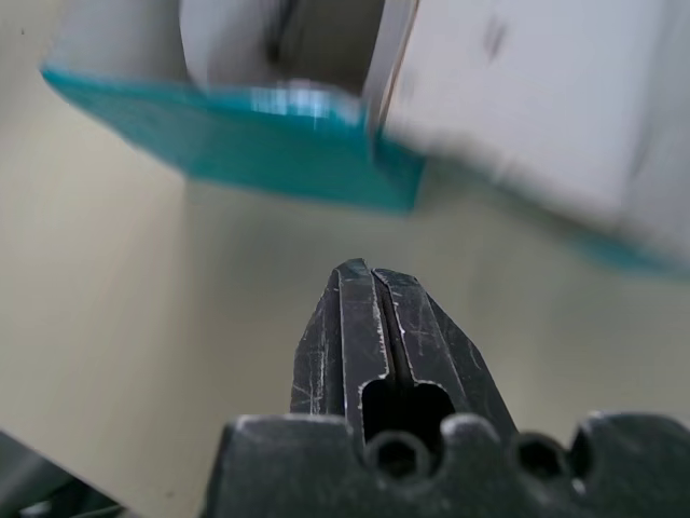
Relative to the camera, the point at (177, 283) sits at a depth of 17.9 cm.
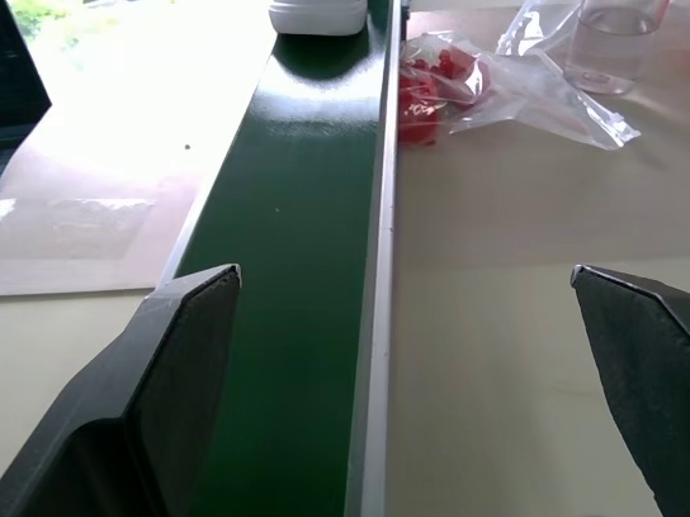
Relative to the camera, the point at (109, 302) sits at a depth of 25.3 cm.
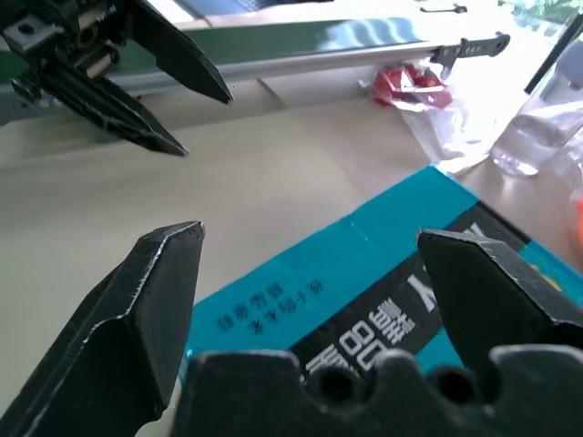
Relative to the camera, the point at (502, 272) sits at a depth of 6.7 cm.
